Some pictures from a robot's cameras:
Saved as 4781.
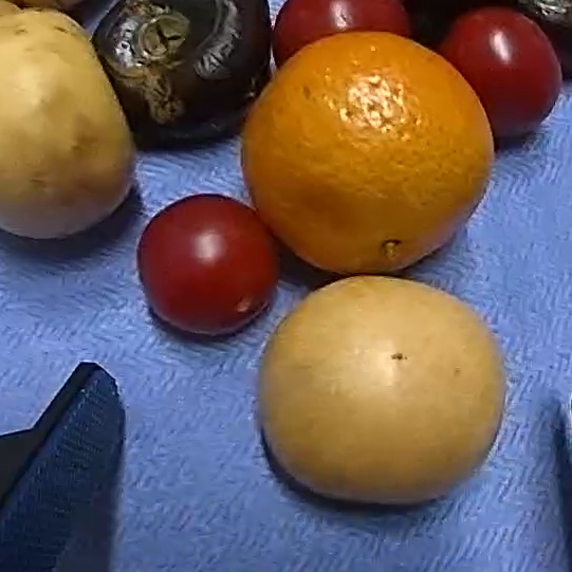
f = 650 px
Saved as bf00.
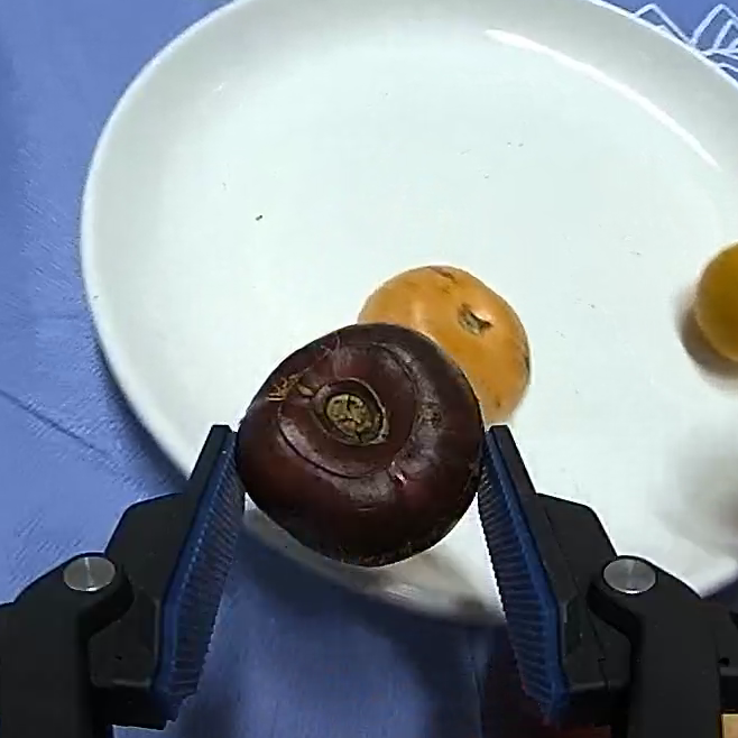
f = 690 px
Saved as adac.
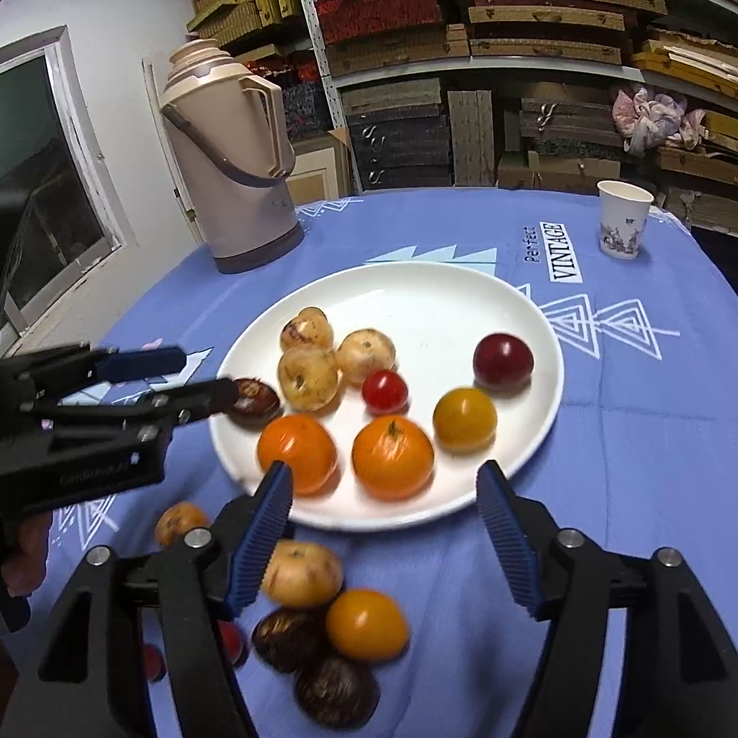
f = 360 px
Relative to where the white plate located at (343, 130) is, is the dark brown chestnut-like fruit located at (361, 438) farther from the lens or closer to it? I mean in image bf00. closer
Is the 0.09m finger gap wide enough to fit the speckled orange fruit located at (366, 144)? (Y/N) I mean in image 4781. Y
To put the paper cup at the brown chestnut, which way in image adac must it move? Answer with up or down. down
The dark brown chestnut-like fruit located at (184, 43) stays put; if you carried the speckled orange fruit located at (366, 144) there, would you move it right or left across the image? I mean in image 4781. left
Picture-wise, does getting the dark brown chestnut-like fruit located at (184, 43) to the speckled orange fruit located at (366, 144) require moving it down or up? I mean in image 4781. down
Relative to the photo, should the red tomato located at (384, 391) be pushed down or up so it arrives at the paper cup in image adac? up
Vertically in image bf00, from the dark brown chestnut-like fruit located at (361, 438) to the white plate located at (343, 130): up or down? up
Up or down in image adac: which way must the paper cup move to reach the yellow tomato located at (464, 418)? down
